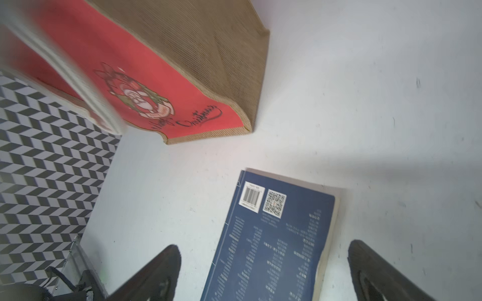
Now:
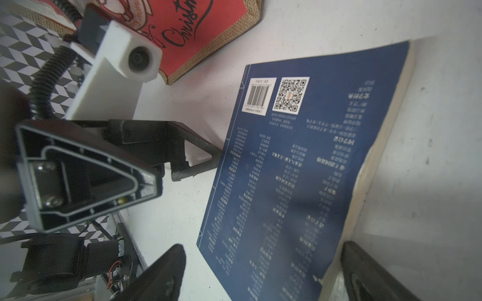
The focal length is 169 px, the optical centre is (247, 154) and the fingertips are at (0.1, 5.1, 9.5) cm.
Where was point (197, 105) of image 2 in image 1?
[196, 173]
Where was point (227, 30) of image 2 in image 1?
[227, 130]
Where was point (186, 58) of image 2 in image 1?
[190, 133]
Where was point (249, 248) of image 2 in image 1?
out of view
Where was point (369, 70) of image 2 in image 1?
[318, 203]
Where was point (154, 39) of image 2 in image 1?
[168, 122]
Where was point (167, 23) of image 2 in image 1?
[183, 118]
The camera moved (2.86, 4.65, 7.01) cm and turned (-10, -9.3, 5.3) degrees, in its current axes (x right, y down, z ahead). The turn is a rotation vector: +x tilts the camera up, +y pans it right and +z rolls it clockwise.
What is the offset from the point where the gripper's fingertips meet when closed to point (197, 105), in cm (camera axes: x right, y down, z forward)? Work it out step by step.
In image 1: (196, 173)
Lens distortion: small, but non-square pixels can throw off triangulation
Estimated depth ~ 22.7 cm
Right of the camera ~ -6.8 cm
Down from the camera ~ -6.2 cm
From the fingertips = (right, down, depth) - fingertips = (-6.8, -6.2, 22.7) - (0.1, 5.1, 9.5) = (-6.9, -11.3, 13.2) cm
Between the fingers? no
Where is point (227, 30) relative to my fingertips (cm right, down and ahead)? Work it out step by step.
In image 1: (227, 130)
Lens distortion: small, but non-square pixels can throw off triangulation
Estimated depth ~ 18.3 cm
Right of the camera ~ -2.3 cm
Down from the camera ~ -12.6 cm
From the fingertips = (right, down, depth) - fingertips = (-2.3, -12.6, 18.3) - (0.1, 5.1, 9.5) = (-2.4, -17.7, 8.8) cm
Between the fingers? no
